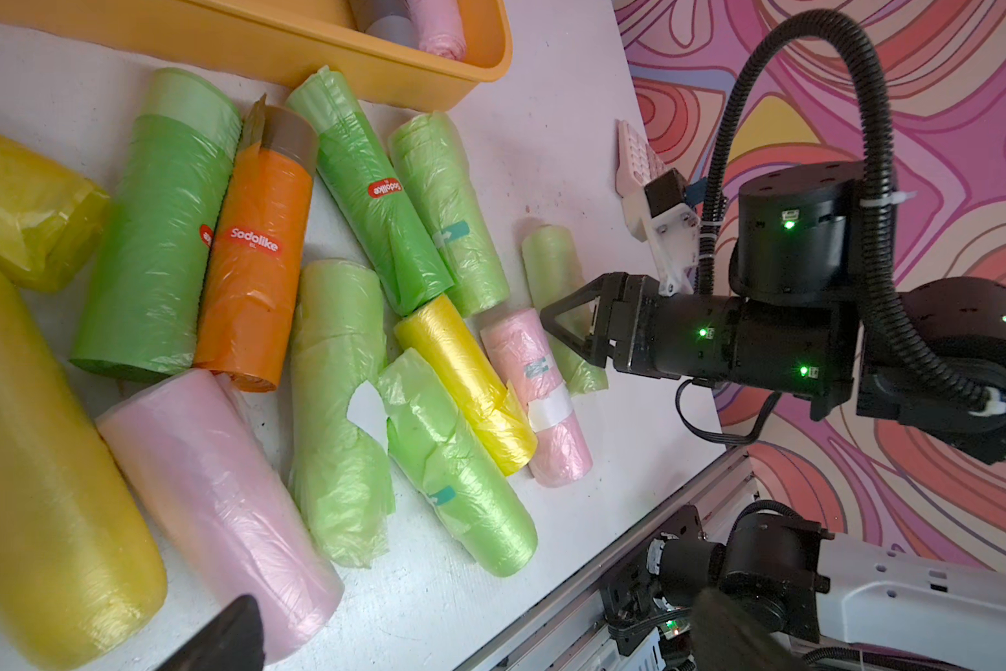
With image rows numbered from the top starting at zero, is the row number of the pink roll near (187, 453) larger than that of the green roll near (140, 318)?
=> yes
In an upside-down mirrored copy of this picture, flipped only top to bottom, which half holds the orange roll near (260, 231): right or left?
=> left
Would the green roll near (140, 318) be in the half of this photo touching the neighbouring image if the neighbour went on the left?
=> yes
